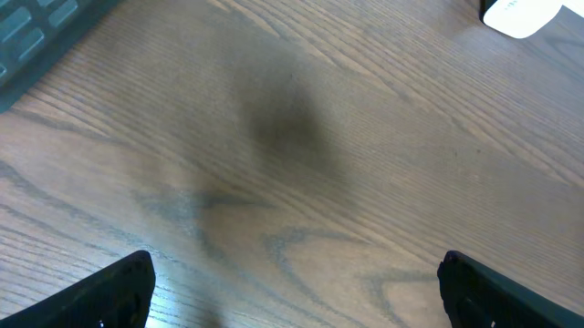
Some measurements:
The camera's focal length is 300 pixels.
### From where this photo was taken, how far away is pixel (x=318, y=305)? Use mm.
around 276 mm

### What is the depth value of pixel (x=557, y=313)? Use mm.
around 61 mm

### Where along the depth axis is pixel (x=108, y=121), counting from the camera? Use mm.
around 260 mm

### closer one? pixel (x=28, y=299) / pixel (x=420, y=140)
pixel (x=28, y=299)

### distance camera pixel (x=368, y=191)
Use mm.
around 318 mm

